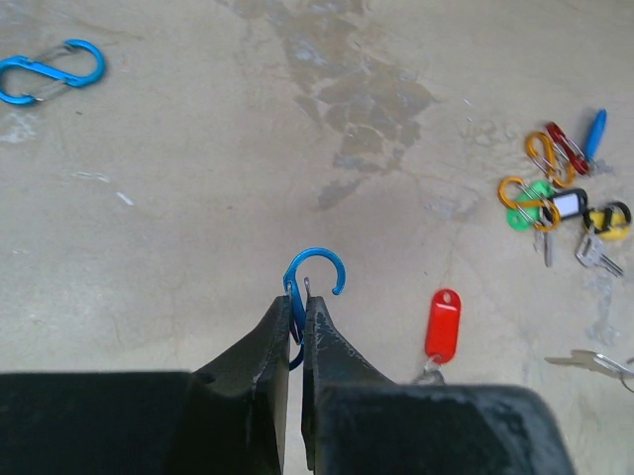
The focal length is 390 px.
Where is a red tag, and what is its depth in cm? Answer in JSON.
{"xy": [441, 341], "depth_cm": 24.9}
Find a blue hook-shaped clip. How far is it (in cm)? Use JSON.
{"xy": [34, 64], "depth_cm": 18.5}
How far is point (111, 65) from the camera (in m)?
0.201
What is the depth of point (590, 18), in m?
0.325
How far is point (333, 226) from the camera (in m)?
0.235
